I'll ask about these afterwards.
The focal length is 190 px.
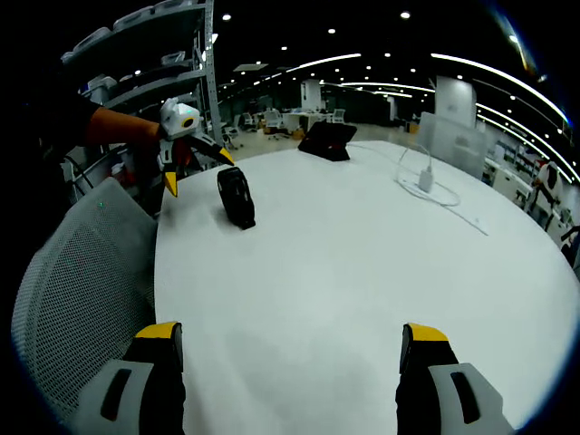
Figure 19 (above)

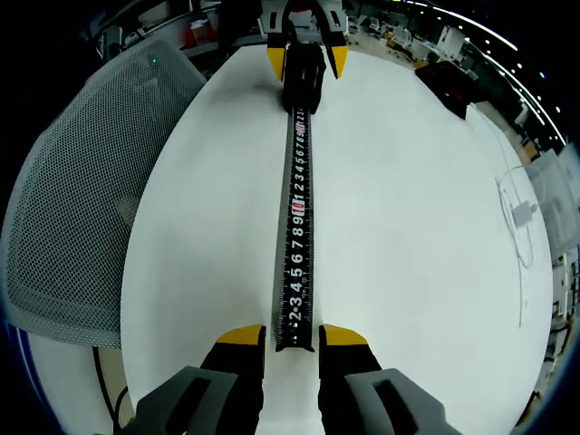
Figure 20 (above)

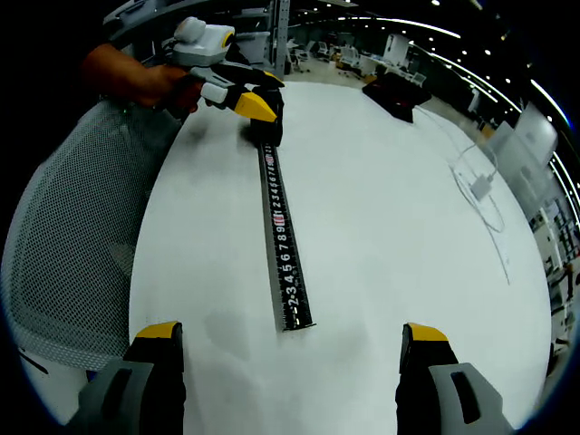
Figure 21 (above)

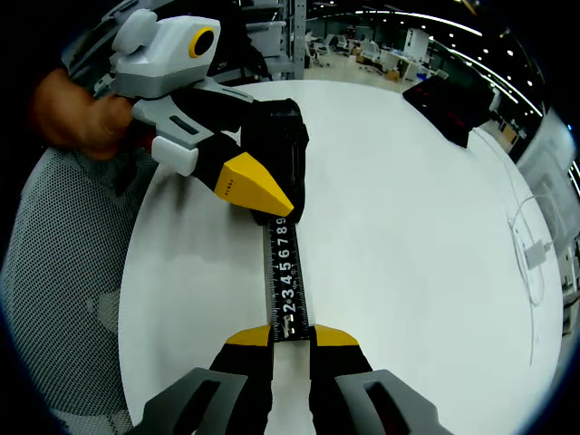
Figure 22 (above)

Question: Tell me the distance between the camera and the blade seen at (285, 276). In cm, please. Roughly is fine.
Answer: 12 cm

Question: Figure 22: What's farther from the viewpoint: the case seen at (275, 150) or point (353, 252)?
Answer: point (353, 252)

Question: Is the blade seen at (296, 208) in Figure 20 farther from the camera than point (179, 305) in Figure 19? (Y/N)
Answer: N

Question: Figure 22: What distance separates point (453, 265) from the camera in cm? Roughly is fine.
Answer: 14 cm

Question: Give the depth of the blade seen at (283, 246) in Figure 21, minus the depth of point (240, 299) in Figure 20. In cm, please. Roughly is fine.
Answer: 4 cm

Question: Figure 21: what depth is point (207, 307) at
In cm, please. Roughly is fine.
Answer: 15 cm

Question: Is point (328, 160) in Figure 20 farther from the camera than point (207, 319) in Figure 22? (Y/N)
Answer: Y

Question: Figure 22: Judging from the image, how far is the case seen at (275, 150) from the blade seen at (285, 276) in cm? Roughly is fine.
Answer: 9 cm

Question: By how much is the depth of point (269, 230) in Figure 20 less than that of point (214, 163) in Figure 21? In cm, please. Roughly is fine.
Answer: 8 cm

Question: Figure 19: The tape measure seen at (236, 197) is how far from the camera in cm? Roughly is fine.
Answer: 30 cm

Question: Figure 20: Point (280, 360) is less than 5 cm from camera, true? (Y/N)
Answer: N

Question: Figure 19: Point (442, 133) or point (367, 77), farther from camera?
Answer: point (367, 77)

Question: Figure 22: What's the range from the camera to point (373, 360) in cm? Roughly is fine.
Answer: 11 cm

